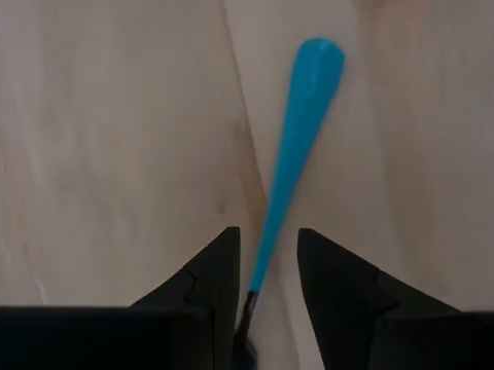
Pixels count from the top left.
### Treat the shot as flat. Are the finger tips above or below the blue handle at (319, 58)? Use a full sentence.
In the shot, the finger tips are below the blue handle at (319, 58).

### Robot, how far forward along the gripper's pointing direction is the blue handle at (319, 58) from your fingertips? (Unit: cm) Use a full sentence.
The fingertips would come level with the blue handle at (319, 58) after a forward move of 3.3 cm.

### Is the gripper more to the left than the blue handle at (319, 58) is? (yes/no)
yes

